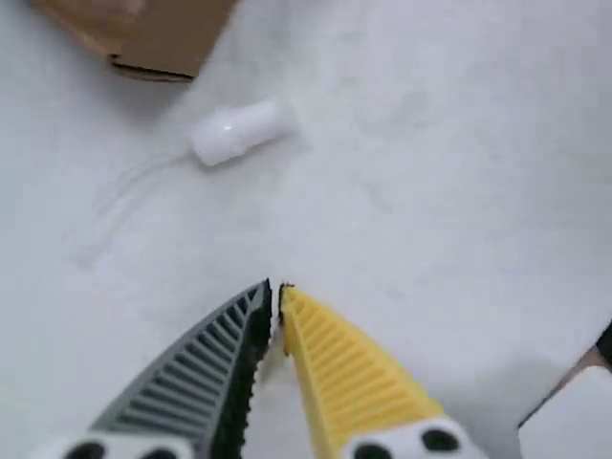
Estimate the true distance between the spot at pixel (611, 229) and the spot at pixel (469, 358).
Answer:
approx 7.4 cm
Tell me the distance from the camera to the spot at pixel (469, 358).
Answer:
18.5 cm from the camera.
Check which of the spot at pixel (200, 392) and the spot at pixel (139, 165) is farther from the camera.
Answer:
The spot at pixel (139, 165).
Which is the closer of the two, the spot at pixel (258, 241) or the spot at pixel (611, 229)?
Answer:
Pretty sure it's the spot at pixel (611, 229).
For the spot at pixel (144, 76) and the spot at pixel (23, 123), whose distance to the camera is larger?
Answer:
The spot at pixel (23, 123) sits farther back.
